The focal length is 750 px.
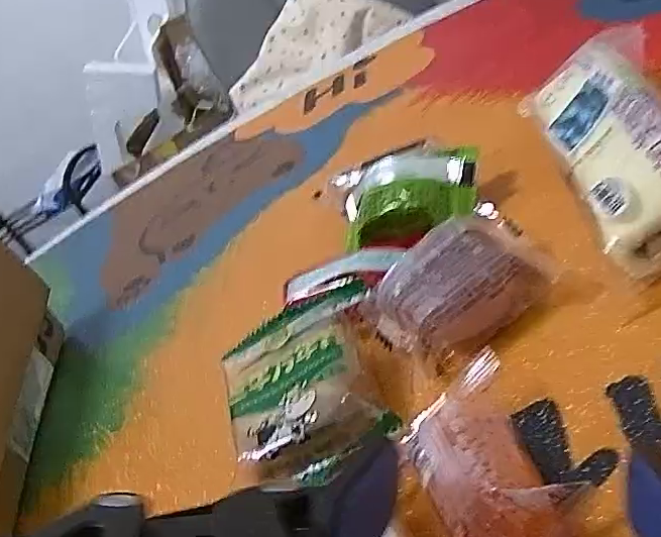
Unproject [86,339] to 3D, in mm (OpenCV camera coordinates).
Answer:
(-147, 41, 434)

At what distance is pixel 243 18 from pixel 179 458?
0.911 m

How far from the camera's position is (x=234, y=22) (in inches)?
42.58

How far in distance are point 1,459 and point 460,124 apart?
27.4 centimetres

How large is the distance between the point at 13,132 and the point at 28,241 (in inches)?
16.33

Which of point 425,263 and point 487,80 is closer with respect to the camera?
point 425,263

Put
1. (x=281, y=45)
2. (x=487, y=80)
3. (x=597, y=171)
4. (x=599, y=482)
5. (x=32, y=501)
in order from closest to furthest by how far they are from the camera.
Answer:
(x=599, y=482) → (x=597, y=171) → (x=32, y=501) → (x=487, y=80) → (x=281, y=45)

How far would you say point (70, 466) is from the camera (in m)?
0.337

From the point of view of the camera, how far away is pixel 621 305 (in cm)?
21.4

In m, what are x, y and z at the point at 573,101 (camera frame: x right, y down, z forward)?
(0.090, -0.063, 0.268)

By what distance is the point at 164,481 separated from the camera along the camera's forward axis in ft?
0.930

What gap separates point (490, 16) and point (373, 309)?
0.911 ft

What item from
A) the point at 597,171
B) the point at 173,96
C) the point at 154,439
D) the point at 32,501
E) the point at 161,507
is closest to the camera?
the point at 597,171

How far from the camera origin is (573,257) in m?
0.242

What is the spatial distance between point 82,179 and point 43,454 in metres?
1.780

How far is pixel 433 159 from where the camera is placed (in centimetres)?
29.0

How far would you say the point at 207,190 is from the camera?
1.629ft

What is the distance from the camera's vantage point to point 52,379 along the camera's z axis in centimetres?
42.2

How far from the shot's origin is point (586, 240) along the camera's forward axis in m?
0.244

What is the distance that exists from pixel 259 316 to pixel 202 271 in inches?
3.33

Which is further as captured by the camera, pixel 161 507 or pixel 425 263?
pixel 161 507

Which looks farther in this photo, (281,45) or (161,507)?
(281,45)

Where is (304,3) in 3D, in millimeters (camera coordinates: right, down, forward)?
(-49, -376, 1041)
